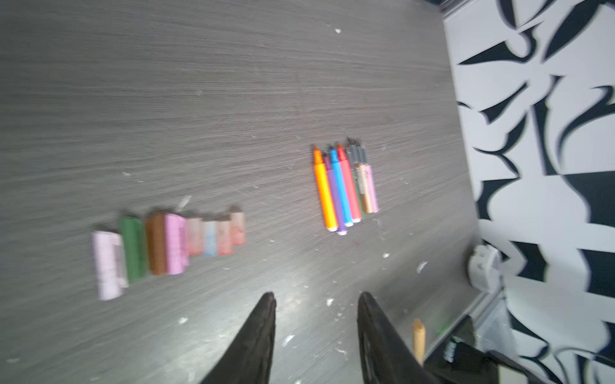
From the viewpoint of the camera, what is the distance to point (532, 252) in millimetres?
570

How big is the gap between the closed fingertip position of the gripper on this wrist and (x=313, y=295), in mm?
244

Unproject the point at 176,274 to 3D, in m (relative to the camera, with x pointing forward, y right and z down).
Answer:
(0.231, -0.150, 0.092)

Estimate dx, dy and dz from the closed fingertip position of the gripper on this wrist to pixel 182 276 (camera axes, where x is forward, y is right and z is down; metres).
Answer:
(0.140, -0.144, 0.044)

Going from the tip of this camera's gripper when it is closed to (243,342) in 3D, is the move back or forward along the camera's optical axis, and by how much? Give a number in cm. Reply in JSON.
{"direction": "back", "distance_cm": 2.9}

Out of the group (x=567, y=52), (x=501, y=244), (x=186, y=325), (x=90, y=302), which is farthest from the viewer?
(x=501, y=244)

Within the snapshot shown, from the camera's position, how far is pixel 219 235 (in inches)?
9.59

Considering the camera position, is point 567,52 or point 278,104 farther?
point 567,52

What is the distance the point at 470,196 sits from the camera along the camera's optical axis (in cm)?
58.6

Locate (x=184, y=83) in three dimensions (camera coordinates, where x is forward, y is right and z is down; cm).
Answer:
(24.9, -15.3, -10.9)

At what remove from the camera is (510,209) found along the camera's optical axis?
1.938ft

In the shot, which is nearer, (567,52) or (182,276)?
(182,276)

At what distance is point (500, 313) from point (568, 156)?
423 mm

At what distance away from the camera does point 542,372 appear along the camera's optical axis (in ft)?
1.980

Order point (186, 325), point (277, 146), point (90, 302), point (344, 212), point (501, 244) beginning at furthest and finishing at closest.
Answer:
point (501, 244), point (344, 212), point (277, 146), point (186, 325), point (90, 302)

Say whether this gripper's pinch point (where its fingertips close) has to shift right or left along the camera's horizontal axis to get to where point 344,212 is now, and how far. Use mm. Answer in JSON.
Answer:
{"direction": "right", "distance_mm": 48}

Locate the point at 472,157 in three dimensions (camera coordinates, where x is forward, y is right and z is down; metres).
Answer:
(0.642, 0.470, -0.073)

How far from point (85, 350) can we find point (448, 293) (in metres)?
0.605

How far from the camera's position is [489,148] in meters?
0.604

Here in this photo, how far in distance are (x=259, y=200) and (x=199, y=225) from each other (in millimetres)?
77

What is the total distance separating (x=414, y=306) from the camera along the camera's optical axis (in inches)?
16.96

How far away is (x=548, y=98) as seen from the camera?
49.4 centimetres

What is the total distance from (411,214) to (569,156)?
392 millimetres

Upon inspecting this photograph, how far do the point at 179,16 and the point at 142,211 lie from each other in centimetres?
21.4

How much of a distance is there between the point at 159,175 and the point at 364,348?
24.7 cm

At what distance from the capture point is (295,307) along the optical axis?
300 millimetres

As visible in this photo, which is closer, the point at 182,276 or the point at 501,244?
the point at 182,276
